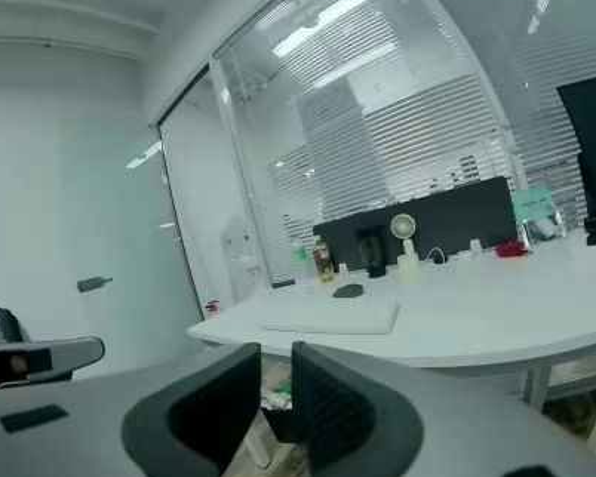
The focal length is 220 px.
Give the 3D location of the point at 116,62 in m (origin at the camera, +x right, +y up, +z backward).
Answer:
(-1.746, 1.765, -1.440)

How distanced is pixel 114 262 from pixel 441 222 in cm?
184.9

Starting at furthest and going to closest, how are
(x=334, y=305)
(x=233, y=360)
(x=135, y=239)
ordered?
(x=135, y=239) → (x=334, y=305) → (x=233, y=360)

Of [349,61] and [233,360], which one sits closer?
[233,360]

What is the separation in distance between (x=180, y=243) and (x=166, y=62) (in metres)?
1.65

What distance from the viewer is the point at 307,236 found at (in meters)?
1.15

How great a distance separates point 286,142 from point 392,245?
725 millimetres

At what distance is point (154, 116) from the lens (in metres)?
1.63

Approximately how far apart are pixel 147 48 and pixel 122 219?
196.7 centimetres

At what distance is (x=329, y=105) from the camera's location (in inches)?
38.37

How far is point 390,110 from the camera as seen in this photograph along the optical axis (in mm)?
846

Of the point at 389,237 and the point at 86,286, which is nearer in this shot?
the point at 389,237

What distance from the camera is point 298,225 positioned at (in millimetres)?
1165

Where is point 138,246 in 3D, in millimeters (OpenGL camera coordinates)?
(-1182, -64, -1424)

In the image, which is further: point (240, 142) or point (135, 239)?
point (135, 239)

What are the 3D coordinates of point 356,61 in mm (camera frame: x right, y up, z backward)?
(287, 808, -866)

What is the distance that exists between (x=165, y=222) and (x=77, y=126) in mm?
1067

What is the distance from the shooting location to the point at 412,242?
832 mm

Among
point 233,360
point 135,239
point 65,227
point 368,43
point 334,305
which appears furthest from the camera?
point 135,239

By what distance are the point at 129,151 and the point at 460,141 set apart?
2.19 m

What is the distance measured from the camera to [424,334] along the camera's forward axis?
15.66 inches

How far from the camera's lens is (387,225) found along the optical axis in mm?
872

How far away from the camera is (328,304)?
69.4 cm
